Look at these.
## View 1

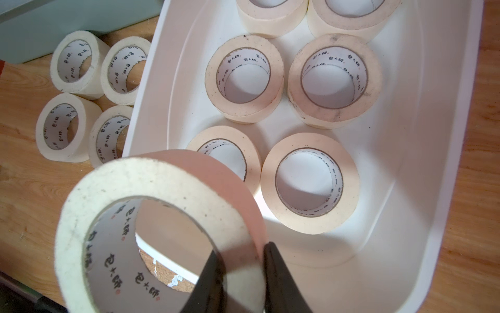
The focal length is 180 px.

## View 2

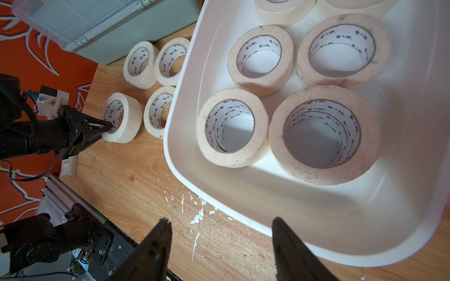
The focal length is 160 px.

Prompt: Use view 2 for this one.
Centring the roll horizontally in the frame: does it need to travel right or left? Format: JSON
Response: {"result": "left"}

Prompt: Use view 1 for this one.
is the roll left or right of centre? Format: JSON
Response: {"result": "left"}

